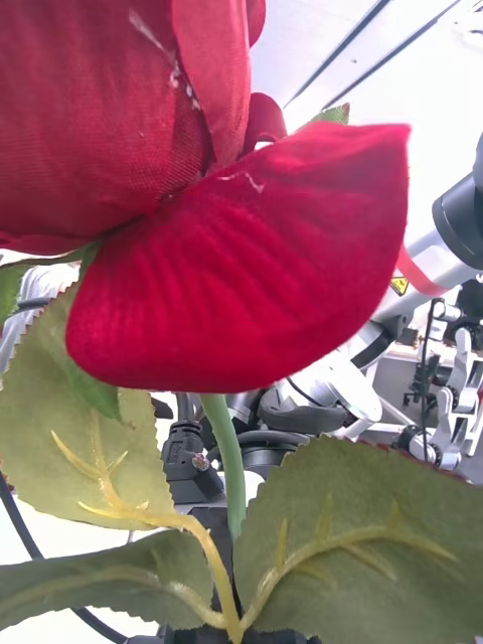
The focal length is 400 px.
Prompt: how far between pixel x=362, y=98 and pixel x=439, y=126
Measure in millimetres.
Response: around 748mm

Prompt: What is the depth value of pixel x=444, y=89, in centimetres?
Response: around 308.1cm

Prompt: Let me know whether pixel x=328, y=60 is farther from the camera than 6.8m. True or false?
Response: false

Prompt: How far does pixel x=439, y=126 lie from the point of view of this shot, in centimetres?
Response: around 355.8cm

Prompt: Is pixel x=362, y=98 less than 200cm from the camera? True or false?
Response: false

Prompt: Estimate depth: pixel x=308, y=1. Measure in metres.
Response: around 2.679m

